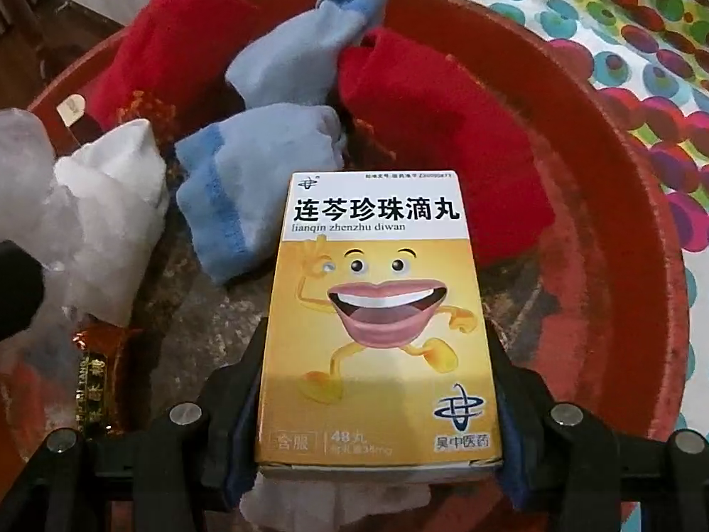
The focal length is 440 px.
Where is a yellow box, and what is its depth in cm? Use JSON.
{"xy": [378, 385], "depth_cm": 8.9}
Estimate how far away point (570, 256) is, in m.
0.168
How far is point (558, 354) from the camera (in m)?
0.148
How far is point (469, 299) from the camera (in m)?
0.102
